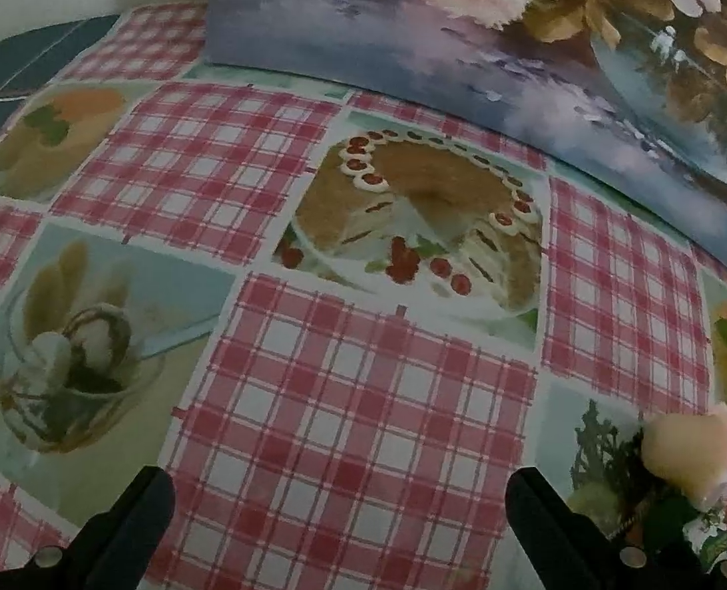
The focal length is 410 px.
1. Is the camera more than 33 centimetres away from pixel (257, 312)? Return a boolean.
false
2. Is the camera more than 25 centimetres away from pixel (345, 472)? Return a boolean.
false
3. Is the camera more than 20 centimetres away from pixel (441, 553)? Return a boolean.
false
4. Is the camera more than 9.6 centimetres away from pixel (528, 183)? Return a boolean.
true
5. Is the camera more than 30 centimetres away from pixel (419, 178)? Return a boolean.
false
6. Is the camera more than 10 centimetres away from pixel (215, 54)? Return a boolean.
true
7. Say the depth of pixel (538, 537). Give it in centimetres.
8.1
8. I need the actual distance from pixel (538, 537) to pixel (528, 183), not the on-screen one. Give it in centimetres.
18.1
